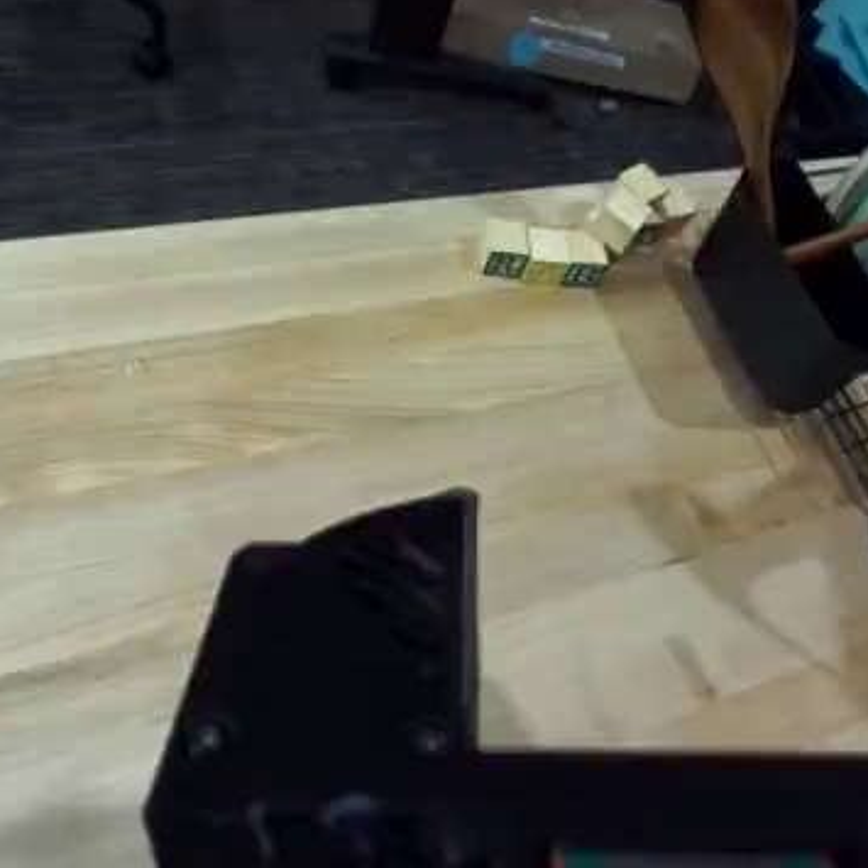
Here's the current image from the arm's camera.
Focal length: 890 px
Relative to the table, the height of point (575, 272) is two centimetres.
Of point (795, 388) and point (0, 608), point (0, 608) is lower.
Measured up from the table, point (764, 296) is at nine centimetres.
